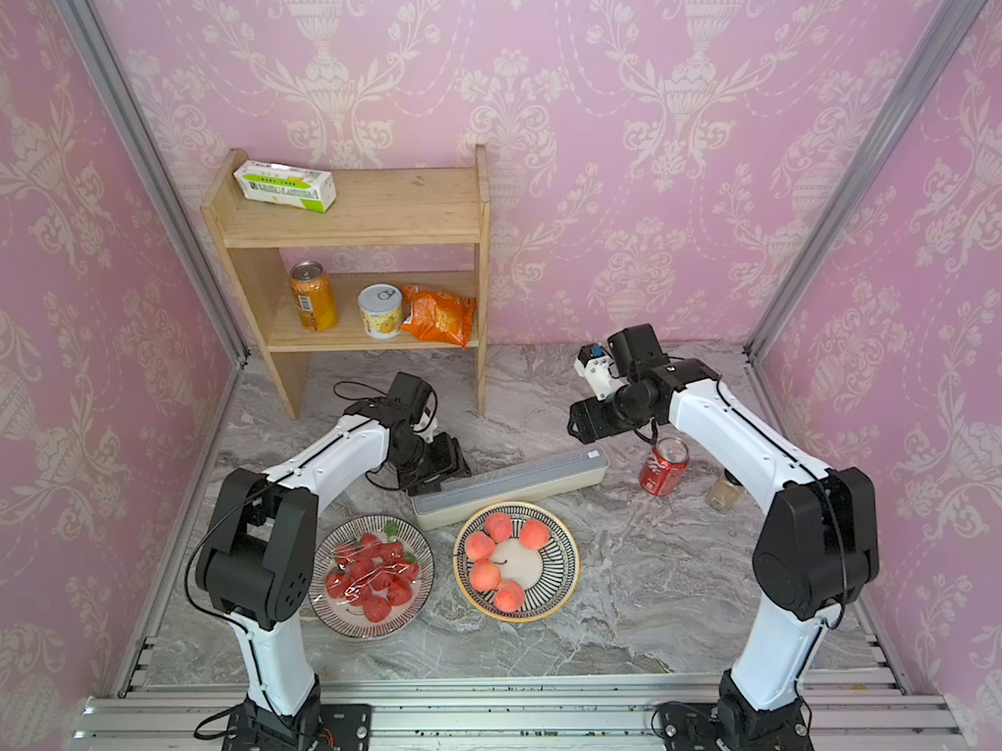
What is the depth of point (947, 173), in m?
0.776
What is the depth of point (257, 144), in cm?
90.7
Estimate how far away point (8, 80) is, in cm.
64.8
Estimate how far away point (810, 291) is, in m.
1.094
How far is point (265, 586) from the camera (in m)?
0.492
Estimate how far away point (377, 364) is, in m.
1.212
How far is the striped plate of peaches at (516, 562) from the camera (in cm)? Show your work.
Physical size ≈ 21.0 cm
Edge pixels: (471, 606), (560, 517)
Size in pixels = √((560 - 471)² + (606 - 517)²) = 126 px
Focal length ≈ 540 px
Depth = focal length · physical size / size in pixels = 540 · 21.0 / 126 = 90.0 cm
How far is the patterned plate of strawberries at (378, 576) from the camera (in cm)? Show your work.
Physical size ≈ 19.6 cm
Edge pixels: (369, 638), (387, 515)
Size in pixels = √((387 - 369)² + (638 - 515)²) = 124 px
Depth = focal length · physical size / size in pixels = 540 · 19.6 / 124 = 85.4 cm
